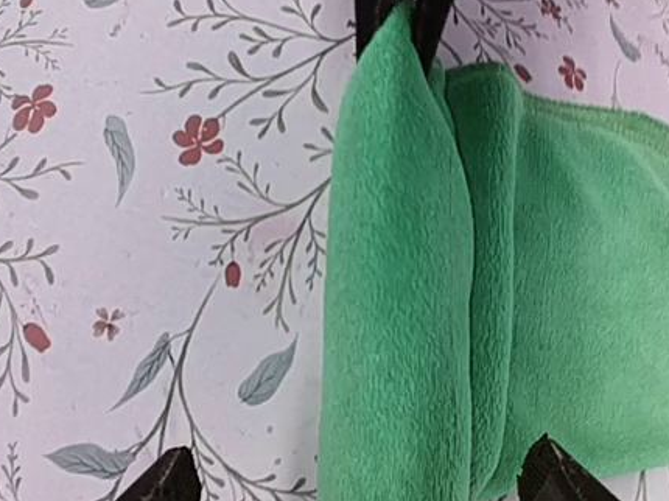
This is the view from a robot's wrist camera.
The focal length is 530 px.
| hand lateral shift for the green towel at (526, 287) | right 6.1cm |
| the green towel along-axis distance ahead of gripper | 8.9cm |
